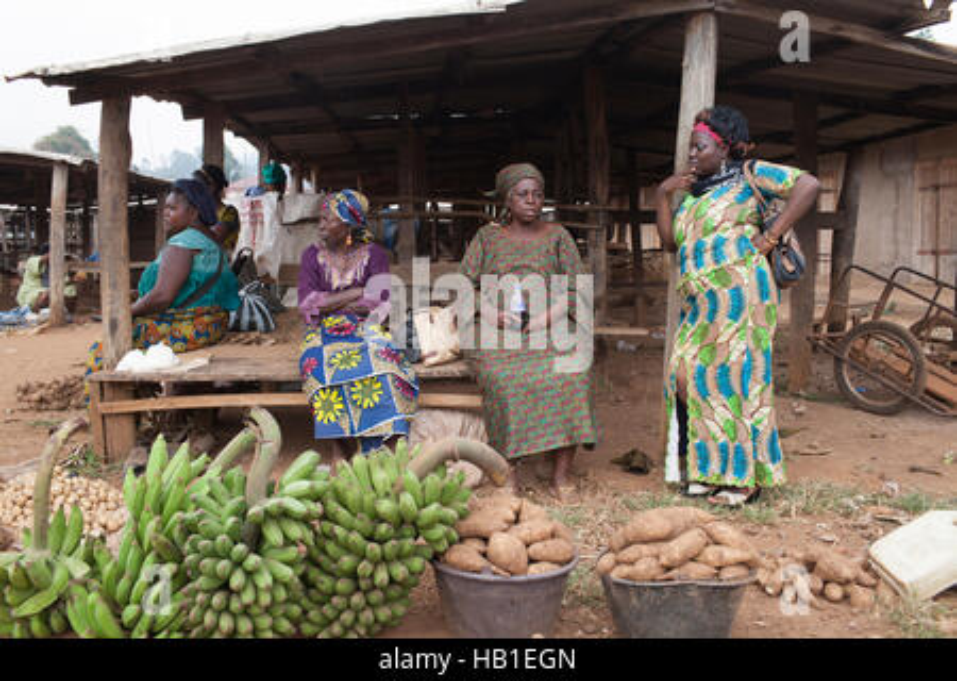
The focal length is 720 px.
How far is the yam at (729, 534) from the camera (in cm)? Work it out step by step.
Endpoints: (703, 527), (753, 544)
Physical size ≈ 16.3 cm
Apparent size = √((753 - 703)² + (544 - 527)²) = 53 px
Depth = focal length × physical size / apparent size = 720 × 16.3 / 53 = 221.4 cm
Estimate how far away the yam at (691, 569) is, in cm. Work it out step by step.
Endpoints: (666, 573), (717, 572)
Physical size ≈ 15.4 cm
Apparent size = √((717 - 666)² + (573 - 572)²) = 51 px
Depth = focal length × physical size / apparent size = 720 × 15.4 / 51 = 217.4 cm
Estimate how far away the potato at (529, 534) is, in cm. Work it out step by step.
Endpoints: (513, 535), (553, 522)
Physical size ≈ 12.8 cm
Apparent size = √((553 - 513)² + (535 - 522)²) = 42 px
Depth = focal length × physical size / apparent size = 720 × 12.8 / 42 = 219.4 cm
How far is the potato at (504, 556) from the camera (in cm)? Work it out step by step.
Endpoints: (507, 532), (508, 573)
Physical size ≈ 12.5 cm
Apparent size = √((508 - 507)² + (573 - 532)²) = 41 px
Depth = focal length × physical size / apparent size = 720 × 12.5 / 41 = 219.5 cm
